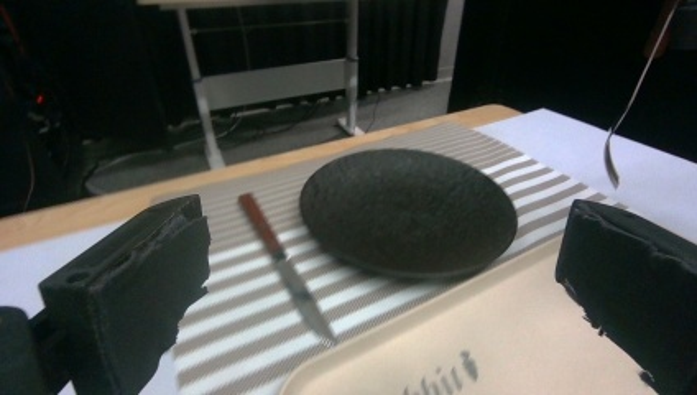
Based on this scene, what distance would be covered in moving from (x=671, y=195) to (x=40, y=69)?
6.689 feet

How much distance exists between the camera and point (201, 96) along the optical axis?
60.94 inches

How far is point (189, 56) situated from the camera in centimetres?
144.5

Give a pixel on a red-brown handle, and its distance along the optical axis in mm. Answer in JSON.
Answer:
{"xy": [260, 223], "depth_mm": 343}

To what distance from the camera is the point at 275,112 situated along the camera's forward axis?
223.5cm

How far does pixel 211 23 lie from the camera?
1645 millimetres

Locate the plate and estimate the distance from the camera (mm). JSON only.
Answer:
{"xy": [406, 211], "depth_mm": 361}

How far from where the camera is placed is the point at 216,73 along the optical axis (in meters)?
1.77

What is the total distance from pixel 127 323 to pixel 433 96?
2.63 m

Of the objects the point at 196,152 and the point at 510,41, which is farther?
the point at 196,152

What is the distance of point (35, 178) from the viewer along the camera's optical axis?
116.4 centimetres

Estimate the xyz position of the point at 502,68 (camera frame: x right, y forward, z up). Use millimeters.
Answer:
(619, 1432, 523)

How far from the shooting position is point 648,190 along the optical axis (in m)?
0.41

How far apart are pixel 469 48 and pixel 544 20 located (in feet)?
1.01

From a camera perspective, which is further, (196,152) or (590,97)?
(196,152)

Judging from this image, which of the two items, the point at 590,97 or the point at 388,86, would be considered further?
the point at 388,86

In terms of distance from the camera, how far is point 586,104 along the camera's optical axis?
110.7cm

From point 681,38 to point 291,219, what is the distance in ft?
1.05

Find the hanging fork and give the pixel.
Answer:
[610, 162]

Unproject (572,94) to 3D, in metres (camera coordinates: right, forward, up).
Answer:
(0.729, 1.153, 0.337)
